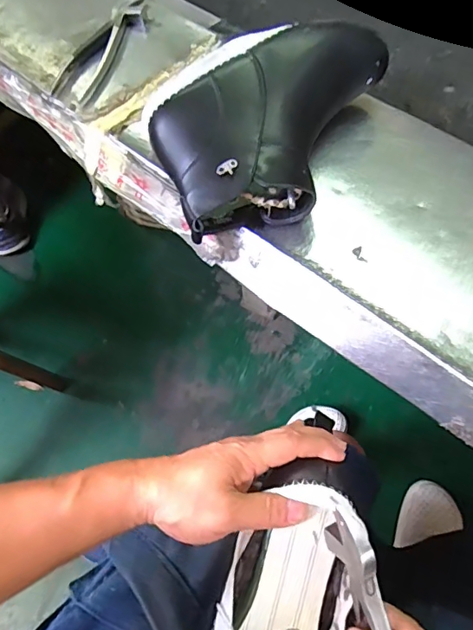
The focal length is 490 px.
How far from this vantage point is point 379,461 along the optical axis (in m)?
1.021

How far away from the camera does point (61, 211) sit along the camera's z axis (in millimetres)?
1311

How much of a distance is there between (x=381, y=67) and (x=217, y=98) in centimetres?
17.5

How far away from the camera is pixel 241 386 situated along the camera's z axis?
1074 mm

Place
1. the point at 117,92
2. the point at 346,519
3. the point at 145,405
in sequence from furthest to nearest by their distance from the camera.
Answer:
the point at 145,405 → the point at 117,92 → the point at 346,519

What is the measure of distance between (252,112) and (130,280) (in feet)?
2.916

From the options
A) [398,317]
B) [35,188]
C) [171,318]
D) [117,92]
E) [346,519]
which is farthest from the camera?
[35,188]

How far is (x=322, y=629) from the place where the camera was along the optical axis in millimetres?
360

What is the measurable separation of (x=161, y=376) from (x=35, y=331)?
0.349m

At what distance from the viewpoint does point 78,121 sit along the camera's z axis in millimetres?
534

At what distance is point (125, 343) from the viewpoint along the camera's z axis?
1.183 meters

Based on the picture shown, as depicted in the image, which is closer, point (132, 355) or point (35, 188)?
point (132, 355)

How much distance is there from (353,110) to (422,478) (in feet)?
2.482

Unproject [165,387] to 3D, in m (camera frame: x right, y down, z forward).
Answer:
(-0.157, 0.161, 1.085)

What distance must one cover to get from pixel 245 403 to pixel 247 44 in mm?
755

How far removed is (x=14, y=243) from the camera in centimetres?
123.1

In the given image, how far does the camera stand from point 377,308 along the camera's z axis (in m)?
0.405

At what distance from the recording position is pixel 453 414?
384mm

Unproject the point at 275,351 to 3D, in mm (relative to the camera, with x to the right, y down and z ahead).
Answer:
(90, 84, 1116)

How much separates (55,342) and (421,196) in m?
0.966

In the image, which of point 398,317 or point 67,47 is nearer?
point 398,317

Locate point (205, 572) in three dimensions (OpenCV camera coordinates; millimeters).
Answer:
(-27, 228, 430)

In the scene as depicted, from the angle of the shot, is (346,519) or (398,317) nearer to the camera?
(346,519)
